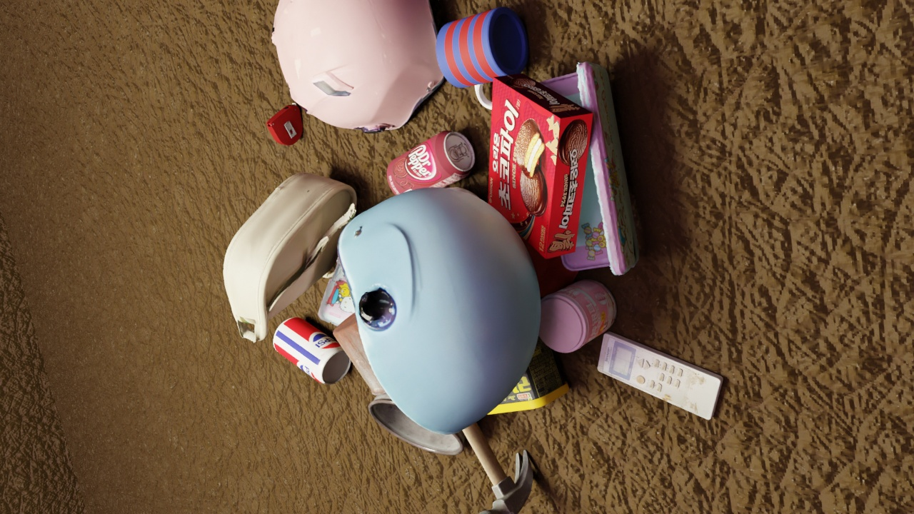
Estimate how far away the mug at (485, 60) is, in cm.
74.9
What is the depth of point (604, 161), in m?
0.634
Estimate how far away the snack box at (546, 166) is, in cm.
69.1
